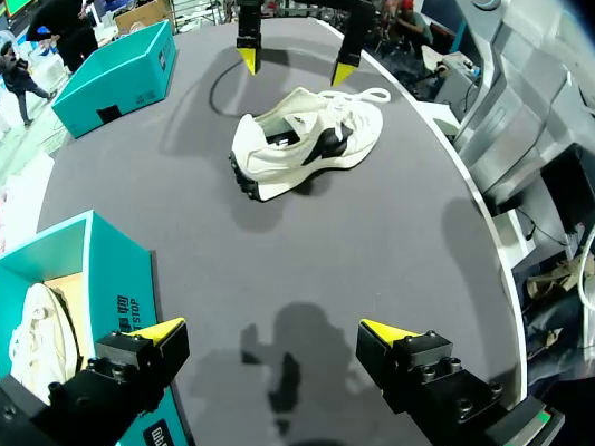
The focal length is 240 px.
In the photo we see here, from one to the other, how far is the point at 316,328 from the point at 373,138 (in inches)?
11.79

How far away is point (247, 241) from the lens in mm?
322

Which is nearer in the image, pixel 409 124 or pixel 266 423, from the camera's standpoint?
pixel 266 423

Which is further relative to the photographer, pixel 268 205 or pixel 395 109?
pixel 395 109

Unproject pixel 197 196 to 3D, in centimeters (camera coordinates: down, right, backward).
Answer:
(-4.3, -15.6, -34.6)

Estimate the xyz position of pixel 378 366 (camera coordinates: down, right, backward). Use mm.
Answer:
(60, 36, -83)

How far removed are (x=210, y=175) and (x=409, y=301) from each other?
0.365 meters

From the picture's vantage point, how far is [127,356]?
0.052m

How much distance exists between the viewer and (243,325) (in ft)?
0.897

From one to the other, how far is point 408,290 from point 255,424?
28.2 centimetres

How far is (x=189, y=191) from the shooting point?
13.76 inches

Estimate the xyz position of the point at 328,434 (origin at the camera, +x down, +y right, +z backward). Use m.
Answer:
(0.275, 0.047, -0.215)

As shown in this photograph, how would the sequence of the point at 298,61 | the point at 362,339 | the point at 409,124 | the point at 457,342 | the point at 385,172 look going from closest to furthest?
the point at 362,339, the point at 457,342, the point at 385,172, the point at 409,124, the point at 298,61

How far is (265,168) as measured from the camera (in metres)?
0.321

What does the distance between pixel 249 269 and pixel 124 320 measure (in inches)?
6.85

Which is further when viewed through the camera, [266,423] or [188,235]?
[188,235]

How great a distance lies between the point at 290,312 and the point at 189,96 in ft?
1.691

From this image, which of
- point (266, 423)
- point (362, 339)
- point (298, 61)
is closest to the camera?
point (362, 339)

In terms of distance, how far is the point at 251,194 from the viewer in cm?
34.5

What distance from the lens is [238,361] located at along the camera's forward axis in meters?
0.252

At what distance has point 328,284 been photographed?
0.305 metres

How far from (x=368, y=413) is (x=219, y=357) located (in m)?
0.217

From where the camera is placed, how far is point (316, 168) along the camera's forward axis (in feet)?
1.201
